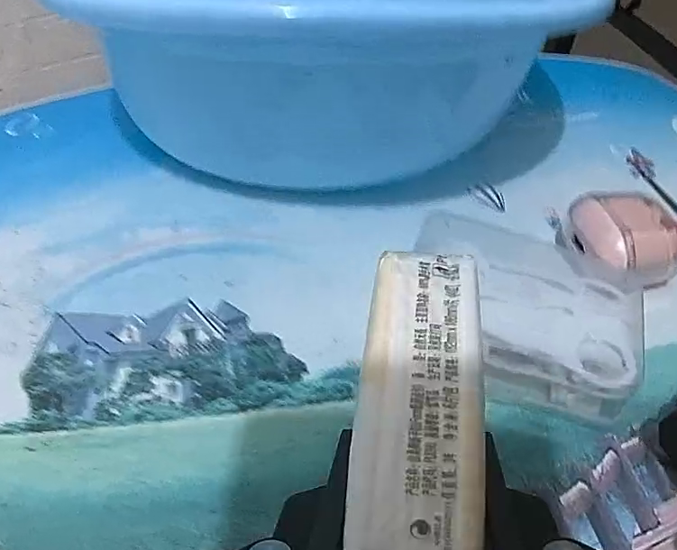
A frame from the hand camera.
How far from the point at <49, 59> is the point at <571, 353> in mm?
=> 801
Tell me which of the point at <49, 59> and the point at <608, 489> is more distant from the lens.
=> point at <49, 59>
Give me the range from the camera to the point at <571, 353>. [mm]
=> 149
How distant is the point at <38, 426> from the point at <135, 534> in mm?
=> 50
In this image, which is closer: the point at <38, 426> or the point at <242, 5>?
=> point at <242, 5>
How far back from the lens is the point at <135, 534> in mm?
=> 132
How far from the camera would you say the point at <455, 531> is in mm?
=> 71
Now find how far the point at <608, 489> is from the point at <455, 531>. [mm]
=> 96
